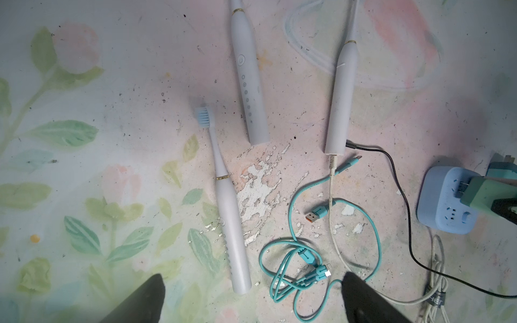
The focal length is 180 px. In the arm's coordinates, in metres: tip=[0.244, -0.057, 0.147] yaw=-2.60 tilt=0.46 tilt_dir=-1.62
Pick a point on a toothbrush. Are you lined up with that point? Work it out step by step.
Toothbrush: pixel (225, 190)
Spot straight below the gripper: (225, 210)
Error right in the image: about 0.000 m
Error up in the image: about 0.022 m
Image right, in the arm's axes = (cos(yaw), sin(yaw)) = (cos(-2.60), sin(-2.60)) = (-0.857, -0.516)
Image up, in the arm's axes = (-sin(yaw), cos(yaw)) = (0.516, -0.857)
Move = error right * image right + error up * image up = 0.000 * (-0.857, -0.516) + 0.022 * (0.516, -0.857) = (0.011, -0.019) m
Goal = tip + move = (0.244, -0.057) + (0.011, -0.019) = (0.255, -0.076) m
Length of the move = sqrt(0.011^2 + (-0.019)^2) = 0.022 m
Lined up (within 0.02 m)? 0.022 >= 0.02, so no
